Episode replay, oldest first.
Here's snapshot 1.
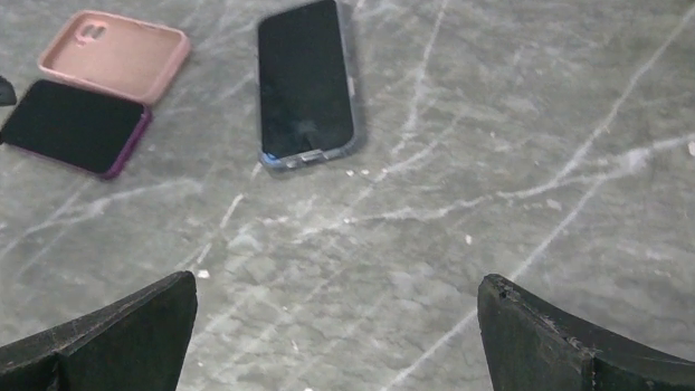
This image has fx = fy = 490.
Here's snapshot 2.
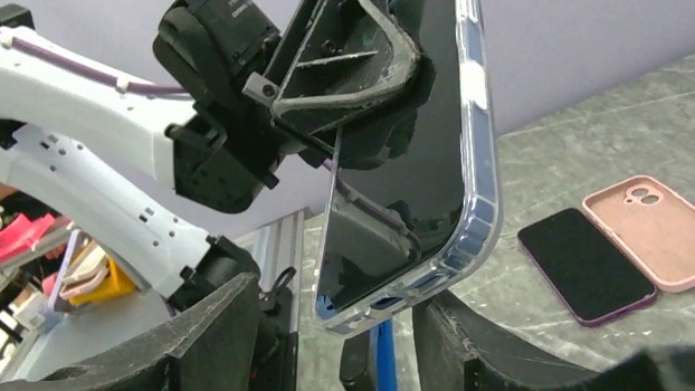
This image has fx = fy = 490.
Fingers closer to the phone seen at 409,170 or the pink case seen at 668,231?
the phone
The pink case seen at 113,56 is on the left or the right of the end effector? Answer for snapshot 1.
left
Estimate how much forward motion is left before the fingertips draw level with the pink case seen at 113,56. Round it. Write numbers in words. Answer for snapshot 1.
thirty-two centimetres
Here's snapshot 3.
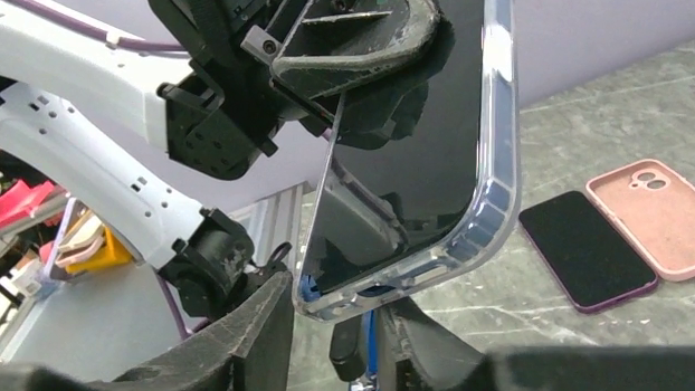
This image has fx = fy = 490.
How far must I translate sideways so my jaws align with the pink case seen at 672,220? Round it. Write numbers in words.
right twenty-nine centimetres
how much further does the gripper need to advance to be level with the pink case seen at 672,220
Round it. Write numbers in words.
twenty centimetres
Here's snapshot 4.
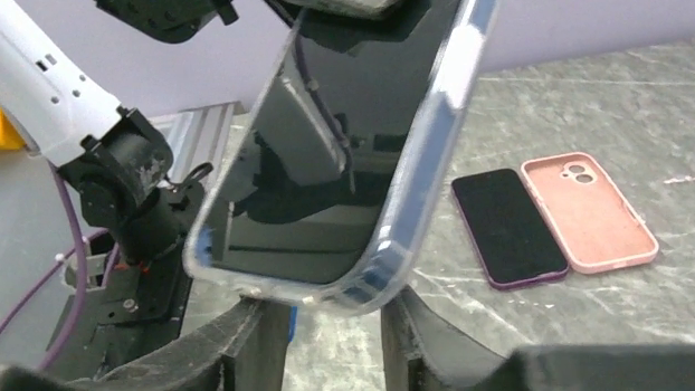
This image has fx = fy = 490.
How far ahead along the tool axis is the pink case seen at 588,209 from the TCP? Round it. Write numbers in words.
twenty-three centimetres
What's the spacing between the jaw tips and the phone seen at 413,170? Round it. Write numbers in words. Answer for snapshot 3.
five centimetres
